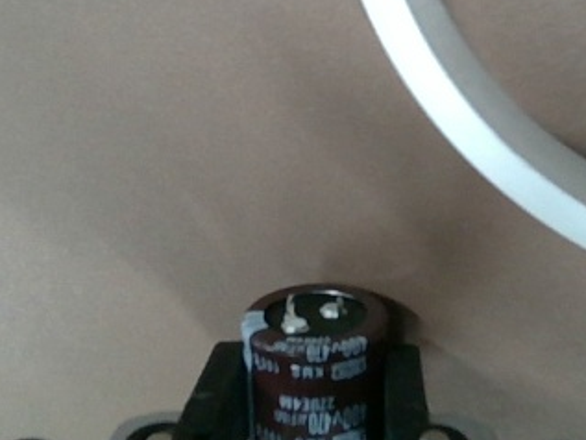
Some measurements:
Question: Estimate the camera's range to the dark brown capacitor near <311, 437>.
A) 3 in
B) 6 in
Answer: B

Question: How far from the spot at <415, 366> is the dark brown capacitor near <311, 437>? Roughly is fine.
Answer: 1 in

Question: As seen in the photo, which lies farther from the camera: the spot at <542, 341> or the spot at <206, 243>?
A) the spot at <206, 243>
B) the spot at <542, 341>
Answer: A

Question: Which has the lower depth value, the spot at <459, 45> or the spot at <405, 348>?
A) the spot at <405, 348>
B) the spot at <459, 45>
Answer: B

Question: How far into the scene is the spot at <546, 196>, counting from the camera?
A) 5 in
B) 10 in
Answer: A

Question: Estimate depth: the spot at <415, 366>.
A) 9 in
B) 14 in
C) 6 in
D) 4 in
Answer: C

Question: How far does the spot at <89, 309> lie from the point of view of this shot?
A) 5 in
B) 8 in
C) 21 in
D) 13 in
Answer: B

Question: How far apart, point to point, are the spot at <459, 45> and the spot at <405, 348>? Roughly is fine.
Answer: 3 in

